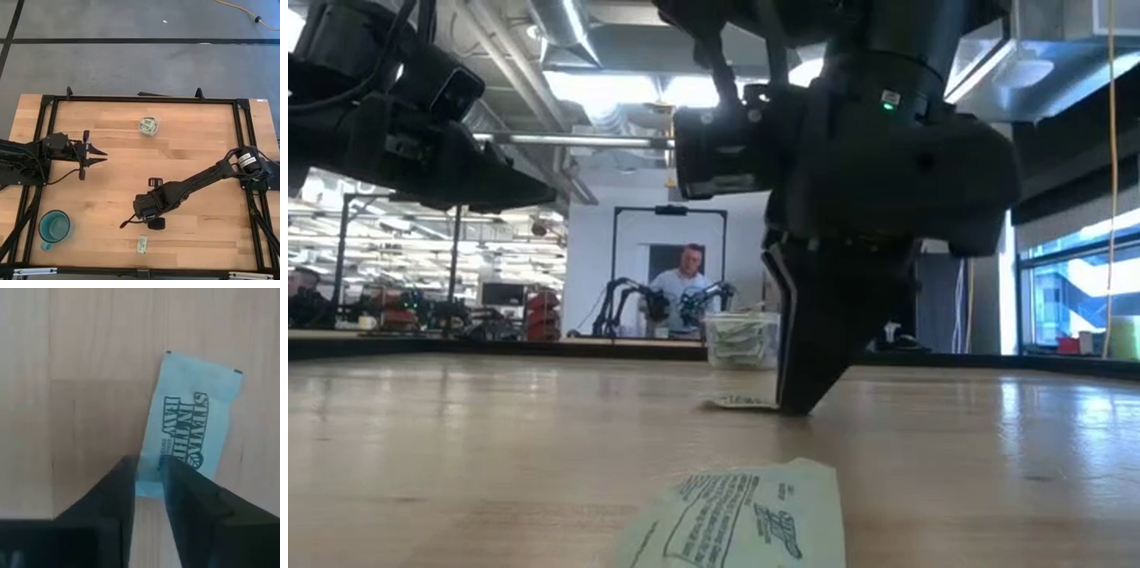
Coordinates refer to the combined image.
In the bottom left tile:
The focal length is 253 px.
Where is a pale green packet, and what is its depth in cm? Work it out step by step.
Location: (191, 436)
Opposite edges: (146, 421), (224, 442)
Span in pixels = √((224 - 146)² + (442 - 421)²) = 81 px
True span ≈ 3.2 cm
Depth = focal length × true span / span in pixels = 253 × 3.2 / 81 = 10.0 cm
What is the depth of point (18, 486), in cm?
9.5
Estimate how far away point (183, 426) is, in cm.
9.7
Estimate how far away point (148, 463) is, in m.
0.098
